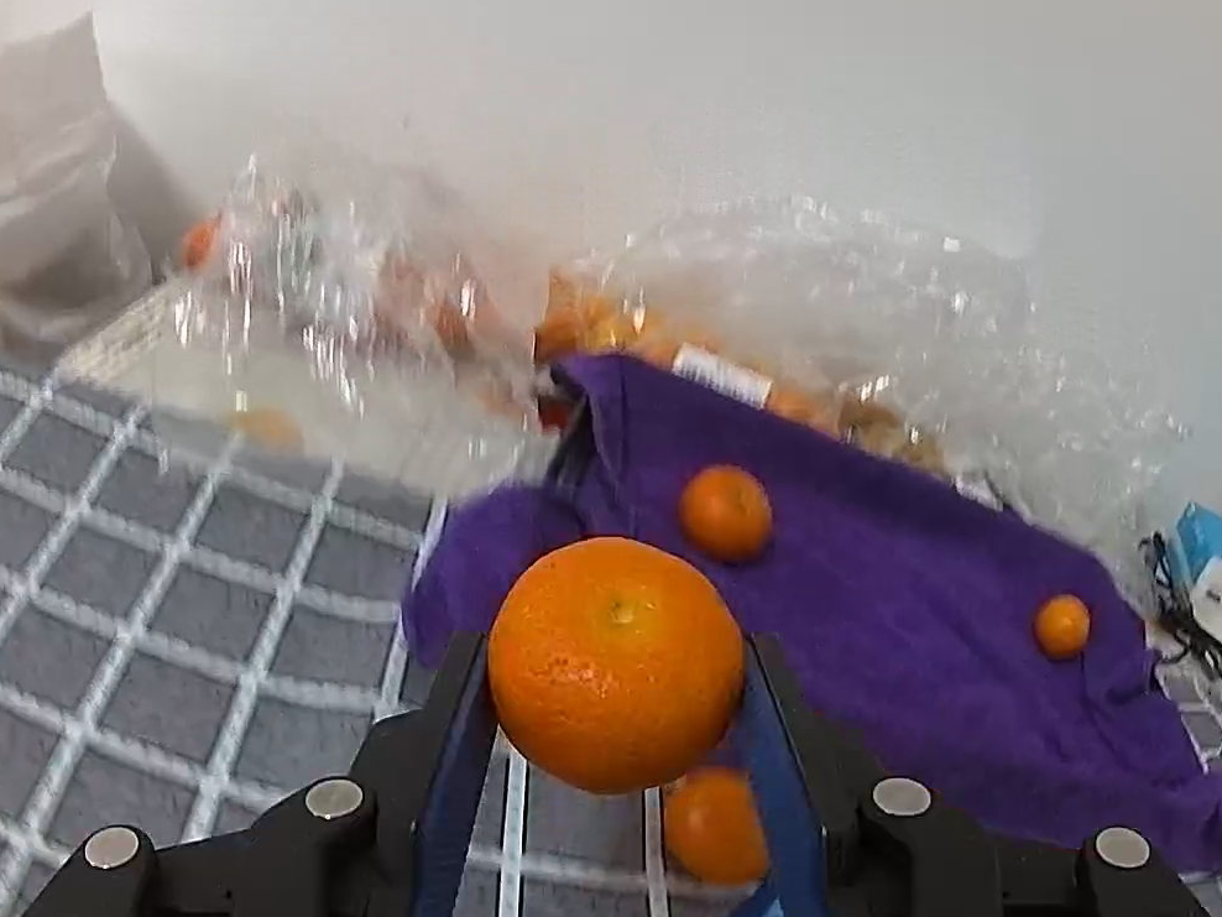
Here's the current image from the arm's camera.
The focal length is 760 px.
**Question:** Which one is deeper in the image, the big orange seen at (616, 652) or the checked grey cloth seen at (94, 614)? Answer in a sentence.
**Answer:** Of the checked grey cloth seen at (94, 614) and the big orange seen at (616, 652), the one farther from the camera is the checked grey cloth.

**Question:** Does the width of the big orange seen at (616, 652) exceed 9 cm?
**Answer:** Nope.

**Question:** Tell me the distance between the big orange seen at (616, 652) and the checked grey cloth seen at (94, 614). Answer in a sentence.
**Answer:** The big orange seen at (616, 652) and the checked grey cloth seen at (94, 614) are 18.4 cm apart.

